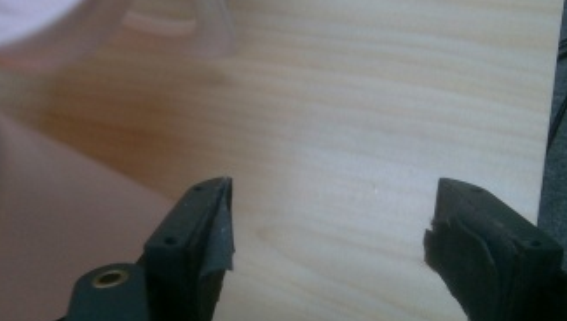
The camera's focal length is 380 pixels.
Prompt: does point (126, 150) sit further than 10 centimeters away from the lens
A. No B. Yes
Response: B

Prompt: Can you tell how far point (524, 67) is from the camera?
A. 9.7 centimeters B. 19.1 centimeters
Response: B

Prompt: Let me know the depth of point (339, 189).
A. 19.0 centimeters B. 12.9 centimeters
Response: A

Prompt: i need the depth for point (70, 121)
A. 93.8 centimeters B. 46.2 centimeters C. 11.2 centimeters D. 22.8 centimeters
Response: D

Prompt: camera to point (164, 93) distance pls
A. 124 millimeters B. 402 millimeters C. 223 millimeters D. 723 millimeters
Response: C

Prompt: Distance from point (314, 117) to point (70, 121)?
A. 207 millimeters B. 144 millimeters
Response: B

